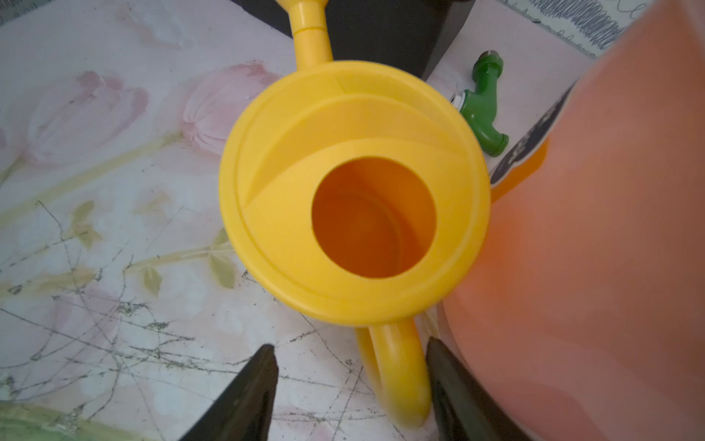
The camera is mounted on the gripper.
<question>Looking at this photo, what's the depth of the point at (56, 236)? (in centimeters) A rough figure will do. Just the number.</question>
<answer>19</answer>
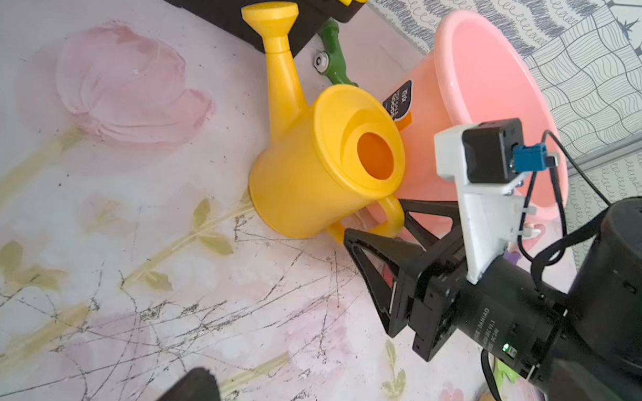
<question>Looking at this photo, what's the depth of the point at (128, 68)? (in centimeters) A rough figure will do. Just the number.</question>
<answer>33</answer>
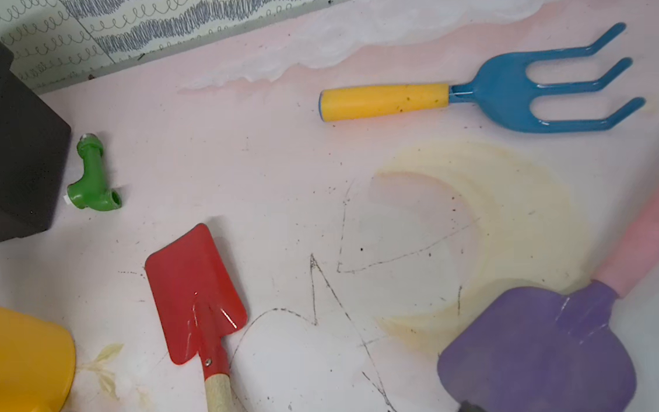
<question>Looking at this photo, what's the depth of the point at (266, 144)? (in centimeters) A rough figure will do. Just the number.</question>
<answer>36</answer>
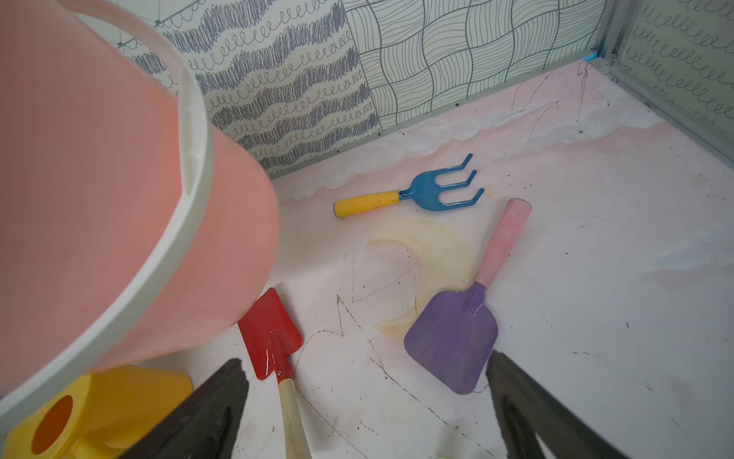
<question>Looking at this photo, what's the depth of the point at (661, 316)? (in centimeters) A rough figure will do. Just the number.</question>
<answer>22</answer>
